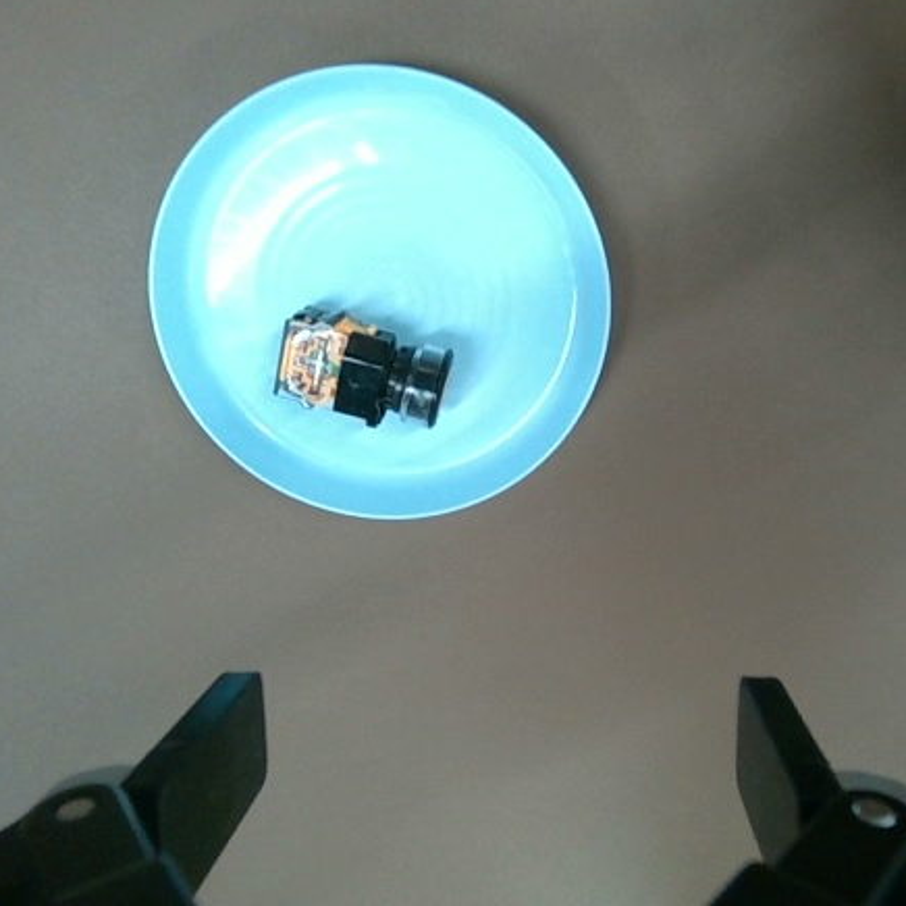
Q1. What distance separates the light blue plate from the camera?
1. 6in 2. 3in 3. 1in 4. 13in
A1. 4

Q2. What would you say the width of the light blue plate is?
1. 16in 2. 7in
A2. 2

